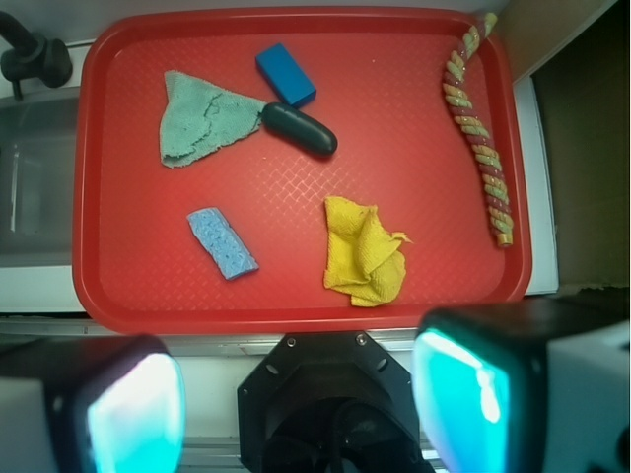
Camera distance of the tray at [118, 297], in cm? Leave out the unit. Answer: 29.2
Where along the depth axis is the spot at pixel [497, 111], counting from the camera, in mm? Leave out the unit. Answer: 307
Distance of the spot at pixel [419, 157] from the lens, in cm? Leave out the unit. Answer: 30.8
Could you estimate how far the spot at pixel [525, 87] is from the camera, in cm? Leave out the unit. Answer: 31.6
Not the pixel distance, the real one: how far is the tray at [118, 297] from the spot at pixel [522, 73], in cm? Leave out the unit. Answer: 43.7
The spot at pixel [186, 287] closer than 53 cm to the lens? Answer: yes
